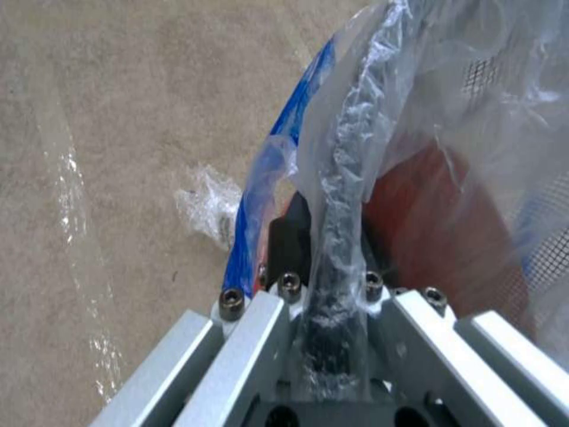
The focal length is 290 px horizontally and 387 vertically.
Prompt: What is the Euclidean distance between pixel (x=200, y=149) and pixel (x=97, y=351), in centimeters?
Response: Just about 29.7 centimeters.

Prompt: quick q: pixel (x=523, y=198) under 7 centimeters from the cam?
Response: no

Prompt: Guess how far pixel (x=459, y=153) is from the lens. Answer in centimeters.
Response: I'd estimate 17.6 centimeters.

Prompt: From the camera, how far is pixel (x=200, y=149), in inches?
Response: It's roughly 21.7 inches from the lens.

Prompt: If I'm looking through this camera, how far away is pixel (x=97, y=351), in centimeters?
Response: Looks like 39.0 centimeters.

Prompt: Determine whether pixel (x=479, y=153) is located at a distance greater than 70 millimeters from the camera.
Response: yes

